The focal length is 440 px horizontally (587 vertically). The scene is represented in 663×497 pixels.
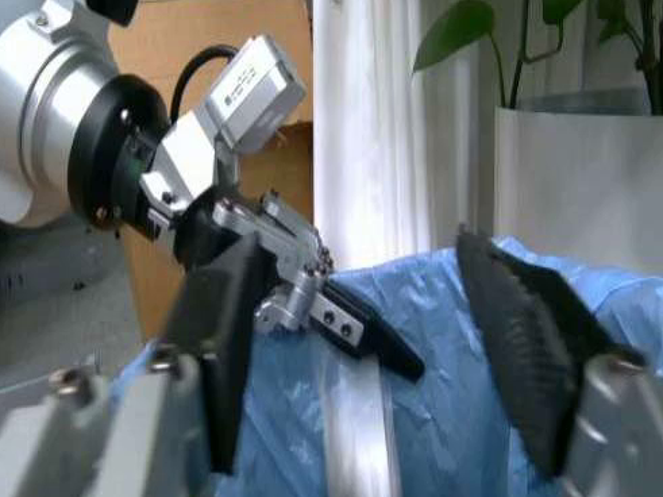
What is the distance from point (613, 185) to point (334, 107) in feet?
1.374

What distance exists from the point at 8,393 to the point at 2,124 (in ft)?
2.268

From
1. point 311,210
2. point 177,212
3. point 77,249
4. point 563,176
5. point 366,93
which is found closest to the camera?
point 177,212

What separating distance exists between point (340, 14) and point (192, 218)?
47.9 centimetres

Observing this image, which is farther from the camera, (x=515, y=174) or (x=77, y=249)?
(x=77, y=249)

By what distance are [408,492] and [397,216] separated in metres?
0.408

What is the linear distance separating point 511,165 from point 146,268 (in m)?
0.573

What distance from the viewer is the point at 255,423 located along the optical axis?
0.727ft

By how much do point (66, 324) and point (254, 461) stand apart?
1196 millimetres

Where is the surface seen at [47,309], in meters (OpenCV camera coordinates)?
(-0.840, 0.137, 1.247)

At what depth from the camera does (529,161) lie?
350 millimetres

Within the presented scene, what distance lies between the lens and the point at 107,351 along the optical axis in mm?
1074

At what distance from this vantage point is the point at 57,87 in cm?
22.0

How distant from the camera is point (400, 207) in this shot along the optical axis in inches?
24.40

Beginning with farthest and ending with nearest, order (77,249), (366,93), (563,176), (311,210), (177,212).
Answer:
1. (77,249)
2. (311,210)
3. (366,93)
4. (563,176)
5. (177,212)

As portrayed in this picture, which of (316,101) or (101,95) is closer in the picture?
(101,95)

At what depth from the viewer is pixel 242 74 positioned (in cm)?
21.5

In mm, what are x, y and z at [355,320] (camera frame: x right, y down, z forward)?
(12, 28, 220)

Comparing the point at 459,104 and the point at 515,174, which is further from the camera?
the point at 459,104

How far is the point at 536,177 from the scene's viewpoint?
1.126ft

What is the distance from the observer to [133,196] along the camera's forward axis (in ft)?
0.729

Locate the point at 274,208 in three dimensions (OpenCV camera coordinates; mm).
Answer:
(-31, -16, 237)

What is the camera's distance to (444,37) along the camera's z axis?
0.406 meters
